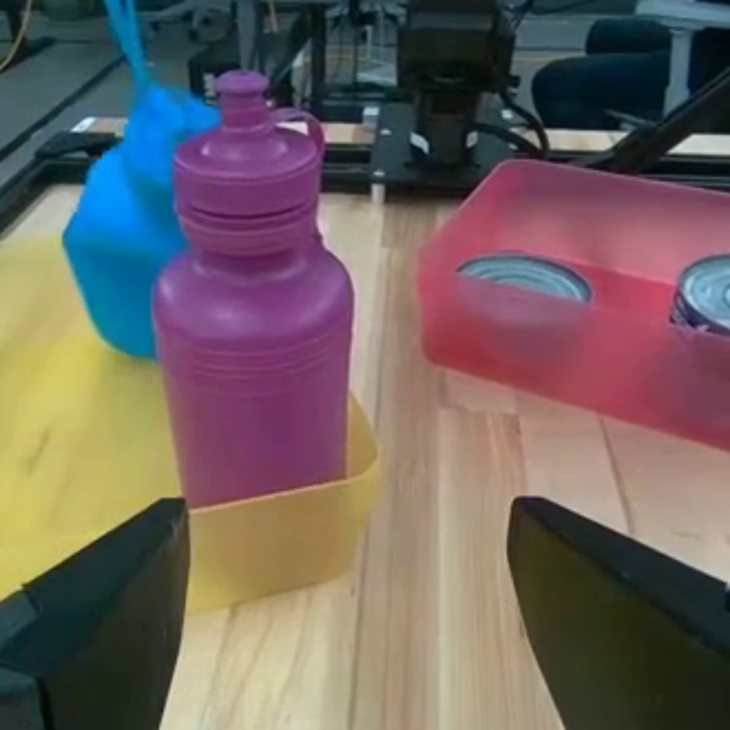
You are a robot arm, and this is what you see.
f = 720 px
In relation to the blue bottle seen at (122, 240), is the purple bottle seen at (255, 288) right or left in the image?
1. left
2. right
2
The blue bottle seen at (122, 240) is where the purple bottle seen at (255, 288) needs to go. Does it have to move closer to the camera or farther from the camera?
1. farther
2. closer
1
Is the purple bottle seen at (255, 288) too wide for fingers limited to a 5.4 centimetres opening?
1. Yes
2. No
1
